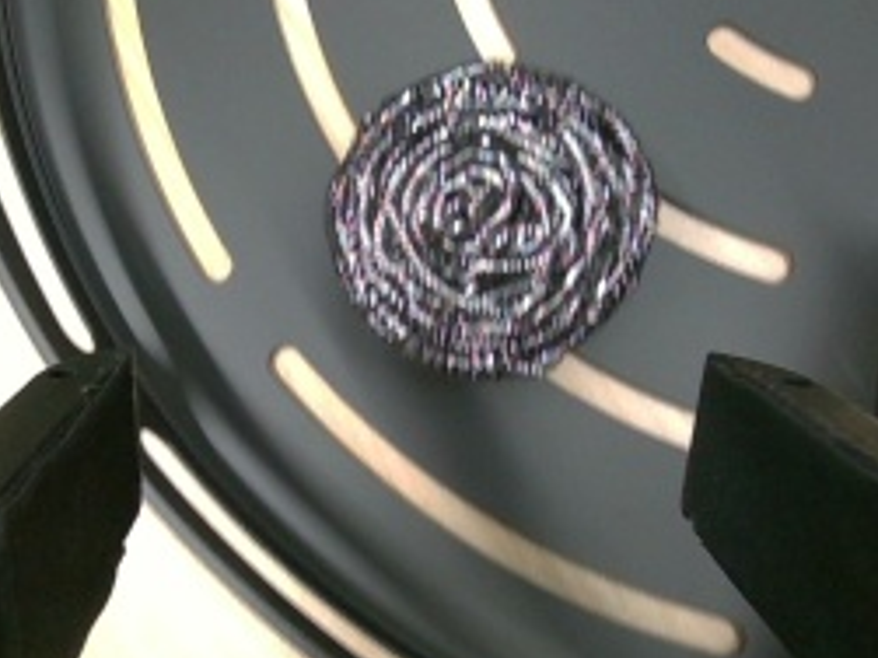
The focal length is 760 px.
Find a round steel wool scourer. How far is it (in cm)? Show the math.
Pixel: (491, 187)
Edge pixels: (349, 148), (628, 288)
Apparent span = √((628 - 349)² + (288 - 148)²) = 312 px
Physical span ≈ 5.6 cm
Distance from the camera = focal length × physical span / apparent span = 760 × 5.6 / 312 = 13.6 cm
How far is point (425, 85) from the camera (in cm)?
13.7
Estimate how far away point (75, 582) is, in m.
0.078
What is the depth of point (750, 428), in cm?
8.5
